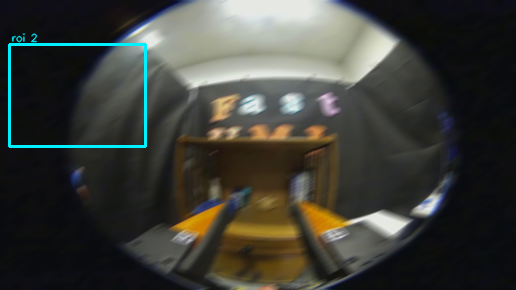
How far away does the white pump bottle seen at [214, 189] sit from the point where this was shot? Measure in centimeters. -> 65.5cm.
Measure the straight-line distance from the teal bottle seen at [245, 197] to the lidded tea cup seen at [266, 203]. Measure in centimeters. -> 12.2cm.
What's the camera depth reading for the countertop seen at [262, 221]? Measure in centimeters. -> 49.7cm.
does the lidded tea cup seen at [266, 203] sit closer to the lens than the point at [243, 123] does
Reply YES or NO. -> YES.
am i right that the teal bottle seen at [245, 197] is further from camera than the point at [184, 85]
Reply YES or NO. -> NO.
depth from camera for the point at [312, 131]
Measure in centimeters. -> 111.5cm.
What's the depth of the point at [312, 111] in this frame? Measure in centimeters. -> 114.9cm.
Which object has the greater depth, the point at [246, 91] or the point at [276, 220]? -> The point at [246, 91].
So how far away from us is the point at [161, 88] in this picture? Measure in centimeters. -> 80.0cm.
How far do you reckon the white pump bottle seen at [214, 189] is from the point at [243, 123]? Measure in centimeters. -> 77.7cm.
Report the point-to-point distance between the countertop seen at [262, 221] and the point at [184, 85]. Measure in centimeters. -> 167.3cm.
